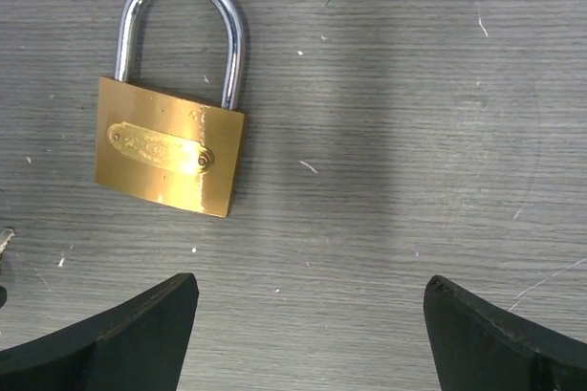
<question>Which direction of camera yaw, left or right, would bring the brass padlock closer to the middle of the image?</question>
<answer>Left</answer>
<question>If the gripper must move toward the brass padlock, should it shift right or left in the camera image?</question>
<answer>Left</answer>
